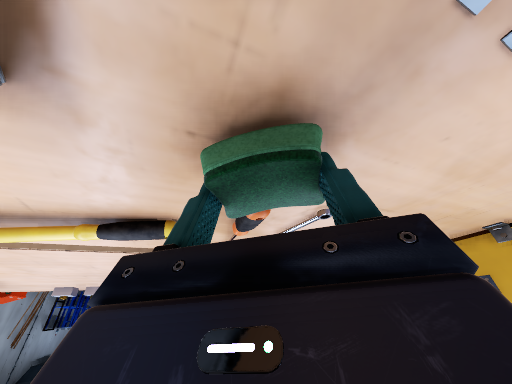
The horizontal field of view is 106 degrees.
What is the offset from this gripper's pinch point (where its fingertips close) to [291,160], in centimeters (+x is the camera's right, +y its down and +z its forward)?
(1.3, -0.6, -3.7)

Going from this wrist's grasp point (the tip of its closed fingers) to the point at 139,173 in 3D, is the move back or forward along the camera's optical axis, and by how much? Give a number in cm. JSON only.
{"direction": "forward", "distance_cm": 4.1}

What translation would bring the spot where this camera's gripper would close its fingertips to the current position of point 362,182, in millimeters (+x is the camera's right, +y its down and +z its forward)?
(122, 2, 81)

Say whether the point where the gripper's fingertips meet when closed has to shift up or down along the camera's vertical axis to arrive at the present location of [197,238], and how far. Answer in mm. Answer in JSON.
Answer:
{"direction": "down", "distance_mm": 39}

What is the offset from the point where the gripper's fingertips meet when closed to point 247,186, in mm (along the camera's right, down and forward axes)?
(-14, 9, -14)

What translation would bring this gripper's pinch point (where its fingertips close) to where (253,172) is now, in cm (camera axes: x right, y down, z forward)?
(-1.0, 0.0, -2.5)

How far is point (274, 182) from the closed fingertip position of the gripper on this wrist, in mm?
17

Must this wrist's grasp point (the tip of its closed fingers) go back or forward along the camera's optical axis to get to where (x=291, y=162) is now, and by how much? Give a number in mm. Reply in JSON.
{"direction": "back", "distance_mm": 36}

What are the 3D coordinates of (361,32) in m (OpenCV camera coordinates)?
(0.057, -0.086, 0.103)

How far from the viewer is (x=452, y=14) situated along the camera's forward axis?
9.9 cm

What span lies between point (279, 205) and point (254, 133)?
67mm

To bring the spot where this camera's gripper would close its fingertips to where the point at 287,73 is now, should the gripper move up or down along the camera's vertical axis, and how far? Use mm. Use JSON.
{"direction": "up", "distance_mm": 61}

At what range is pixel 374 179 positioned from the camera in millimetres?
229

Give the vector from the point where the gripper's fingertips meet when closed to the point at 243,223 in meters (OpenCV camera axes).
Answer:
(-0.024, 0.054, 0.095)

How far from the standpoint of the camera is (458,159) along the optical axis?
20.5cm

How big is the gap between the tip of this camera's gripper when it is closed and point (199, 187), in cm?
10.1

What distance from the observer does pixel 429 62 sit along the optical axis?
4.68 inches

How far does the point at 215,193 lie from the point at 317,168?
0.070 metres

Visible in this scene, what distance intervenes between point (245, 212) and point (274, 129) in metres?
0.076

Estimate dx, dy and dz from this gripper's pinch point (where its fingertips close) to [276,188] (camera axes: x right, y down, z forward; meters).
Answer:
(0.007, 0.011, -0.008)
